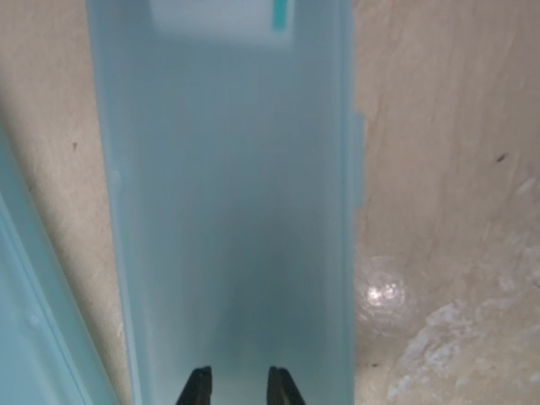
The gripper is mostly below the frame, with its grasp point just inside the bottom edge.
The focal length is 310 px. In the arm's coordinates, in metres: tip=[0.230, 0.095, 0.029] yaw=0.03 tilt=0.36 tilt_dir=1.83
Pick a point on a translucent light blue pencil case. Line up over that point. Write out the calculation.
Translucent light blue pencil case: pixel (221, 27)
Going straight down, the gripper lands at: (245, 355)
Error right in the picture ≈ -0.008 m
Error up in the picture ≈ 0.105 m
Picture right, in the arm's axes = (cos(yaw), sin(yaw)) = (cos(0.03), sin(0.03)) = (1.000, 0.030)
Picture up, in the arm's axes = (-sin(yaw), cos(yaw)) = (-0.030, 1.000)
Move = error right × picture right + error up × picture up = -0.008 × (1.000, 0.030) + 0.105 × (-0.030, 1.000) = (-0.011, 0.105) m
New position = tip + move = (0.230, 0.095) + (-0.011, 0.105) = (0.219, 0.200) m
Distance to move = √((-0.011)² + 0.105²) = 0.106 m
Lined up to begin with (within 0.02 m)? 0.106 ≥ 0.02, so no
